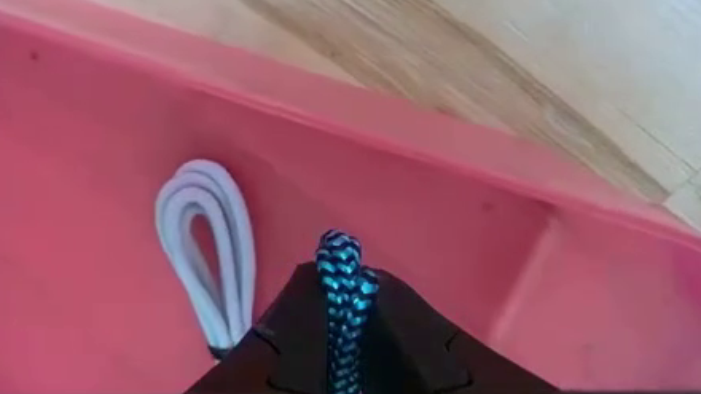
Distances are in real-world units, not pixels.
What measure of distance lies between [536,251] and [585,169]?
0.080 ft

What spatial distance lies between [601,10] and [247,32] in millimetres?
81

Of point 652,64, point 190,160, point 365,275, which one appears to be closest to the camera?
point 365,275

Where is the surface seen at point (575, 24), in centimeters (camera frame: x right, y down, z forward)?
(4.9, -3.8, 12.0)

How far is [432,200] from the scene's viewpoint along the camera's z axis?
139 millimetres

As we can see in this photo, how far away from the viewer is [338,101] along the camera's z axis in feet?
0.416

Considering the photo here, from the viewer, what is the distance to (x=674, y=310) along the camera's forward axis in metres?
0.142

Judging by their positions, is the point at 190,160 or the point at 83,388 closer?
the point at 190,160

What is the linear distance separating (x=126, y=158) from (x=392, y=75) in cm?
7.9

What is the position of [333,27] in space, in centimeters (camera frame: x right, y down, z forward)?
(-0.4, -4.1, 12.6)

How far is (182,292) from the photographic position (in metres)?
0.158

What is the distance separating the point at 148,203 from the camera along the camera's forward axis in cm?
14.9

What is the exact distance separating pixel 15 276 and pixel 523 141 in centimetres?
16.4

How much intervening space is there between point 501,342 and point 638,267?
0.040m

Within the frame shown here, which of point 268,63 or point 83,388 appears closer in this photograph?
point 268,63

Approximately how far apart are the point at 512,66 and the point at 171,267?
0.110 metres

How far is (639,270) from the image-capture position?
14.0cm

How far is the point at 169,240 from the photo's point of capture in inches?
5.53

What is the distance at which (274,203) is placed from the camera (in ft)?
0.474

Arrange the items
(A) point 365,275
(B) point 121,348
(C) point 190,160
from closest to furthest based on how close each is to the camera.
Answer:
1. (A) point 365,275
2. (C) point 190,160
3. (B) point 121,348

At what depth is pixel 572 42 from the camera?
121 mm

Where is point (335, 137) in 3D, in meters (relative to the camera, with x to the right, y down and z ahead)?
(-0.004, -0.015, 0.136)

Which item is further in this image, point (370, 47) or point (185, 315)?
point (185, 315)
